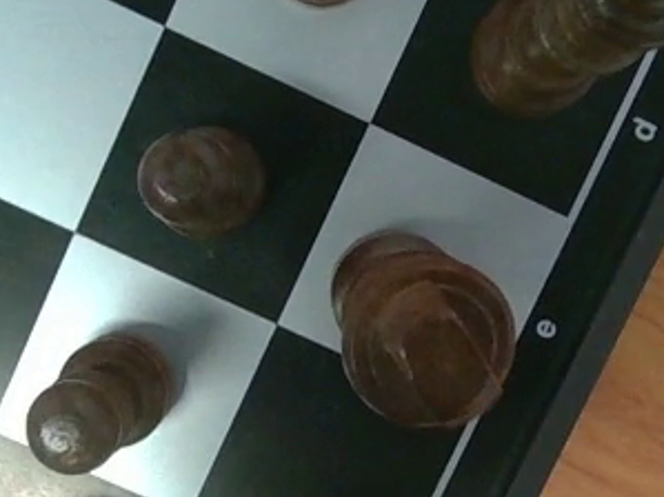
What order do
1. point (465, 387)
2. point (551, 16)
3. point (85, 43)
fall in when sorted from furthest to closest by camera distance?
1. point (85, 43)
2. point (551, 16)
3. point (465, 387)

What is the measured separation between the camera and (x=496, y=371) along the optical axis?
0.074 meters

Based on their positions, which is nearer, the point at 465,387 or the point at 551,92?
the point at 465,387

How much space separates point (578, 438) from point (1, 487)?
0.092 meters

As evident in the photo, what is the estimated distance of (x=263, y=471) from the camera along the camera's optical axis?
12.7 centimetres

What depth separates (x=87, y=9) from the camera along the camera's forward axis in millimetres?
123

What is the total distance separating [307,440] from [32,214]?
51 millimetres

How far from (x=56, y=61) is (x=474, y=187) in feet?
0.202

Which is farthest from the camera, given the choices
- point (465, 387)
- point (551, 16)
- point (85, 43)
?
point (85, 43)

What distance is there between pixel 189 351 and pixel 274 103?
0.123ft

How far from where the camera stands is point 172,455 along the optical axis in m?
0.127

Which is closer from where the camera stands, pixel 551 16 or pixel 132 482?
pixel 551 16

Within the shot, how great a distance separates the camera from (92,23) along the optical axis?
0.405ft

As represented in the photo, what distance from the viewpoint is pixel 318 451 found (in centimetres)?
12.7

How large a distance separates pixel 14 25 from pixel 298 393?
65 millimetres

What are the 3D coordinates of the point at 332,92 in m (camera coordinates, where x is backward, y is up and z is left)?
(-0.124, 0.022, 0.000)

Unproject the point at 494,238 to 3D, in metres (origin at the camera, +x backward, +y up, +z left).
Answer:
(-0.126, 0.001, -0.023)

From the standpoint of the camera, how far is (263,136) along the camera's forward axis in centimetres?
12.5

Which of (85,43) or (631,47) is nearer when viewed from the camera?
(631,47)

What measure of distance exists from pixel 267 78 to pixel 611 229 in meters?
0.054

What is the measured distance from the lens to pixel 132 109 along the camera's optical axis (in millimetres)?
124

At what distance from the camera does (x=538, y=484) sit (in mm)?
129

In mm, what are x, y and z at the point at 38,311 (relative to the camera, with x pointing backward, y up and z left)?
(-126, -9, 42)
